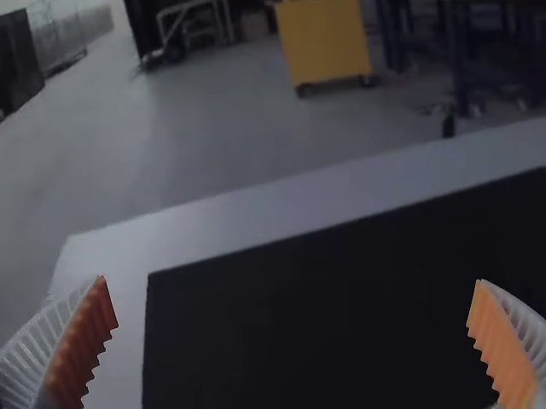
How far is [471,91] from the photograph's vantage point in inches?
131.02

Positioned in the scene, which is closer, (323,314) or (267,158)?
(323,314)

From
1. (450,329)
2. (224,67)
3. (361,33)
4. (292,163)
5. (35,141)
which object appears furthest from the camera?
(224,67)

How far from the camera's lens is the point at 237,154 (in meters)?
2.912

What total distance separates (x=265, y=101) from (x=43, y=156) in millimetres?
2027

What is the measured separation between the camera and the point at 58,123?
4.176m

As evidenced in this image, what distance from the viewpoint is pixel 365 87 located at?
3.689 m

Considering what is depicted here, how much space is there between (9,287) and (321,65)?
8.875 feet

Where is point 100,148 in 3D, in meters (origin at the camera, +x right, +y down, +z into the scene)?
(-1.583, -0.525, 3.523)

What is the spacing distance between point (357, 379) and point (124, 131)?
3.572 m

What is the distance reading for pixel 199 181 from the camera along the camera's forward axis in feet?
8.768

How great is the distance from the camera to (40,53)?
4508mm

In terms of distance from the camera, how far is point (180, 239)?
89.2 cm

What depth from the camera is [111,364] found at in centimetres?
62.5

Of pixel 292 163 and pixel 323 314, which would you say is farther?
pixel 292 163

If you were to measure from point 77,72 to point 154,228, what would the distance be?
5.399 m

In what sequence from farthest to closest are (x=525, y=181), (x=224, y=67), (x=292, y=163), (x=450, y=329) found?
(x=224, y=67) → (x=292, y=163) → (x=525, y=181) → (x=450, y=329)

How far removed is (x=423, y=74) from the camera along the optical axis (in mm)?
3794

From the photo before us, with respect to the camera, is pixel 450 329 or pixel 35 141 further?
pixel 35 141

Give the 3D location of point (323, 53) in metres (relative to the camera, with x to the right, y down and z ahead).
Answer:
(0.224, -1.214, 3.401)

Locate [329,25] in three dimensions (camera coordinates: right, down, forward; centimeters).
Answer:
(26.7, -141.2, 328.4)

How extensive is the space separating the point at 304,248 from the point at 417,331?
27.0 cm

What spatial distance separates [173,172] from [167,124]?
37.13 inches
